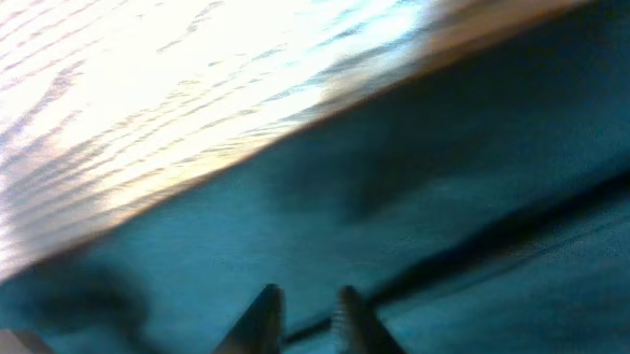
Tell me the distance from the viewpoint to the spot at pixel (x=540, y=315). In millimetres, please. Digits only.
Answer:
112
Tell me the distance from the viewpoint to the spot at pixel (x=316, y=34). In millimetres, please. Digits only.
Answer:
93
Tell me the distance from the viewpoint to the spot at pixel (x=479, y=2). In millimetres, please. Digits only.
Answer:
79
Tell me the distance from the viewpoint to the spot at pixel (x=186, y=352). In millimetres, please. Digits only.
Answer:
196
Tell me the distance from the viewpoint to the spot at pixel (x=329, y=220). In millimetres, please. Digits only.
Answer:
121
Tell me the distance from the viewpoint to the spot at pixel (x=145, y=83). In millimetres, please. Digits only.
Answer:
119
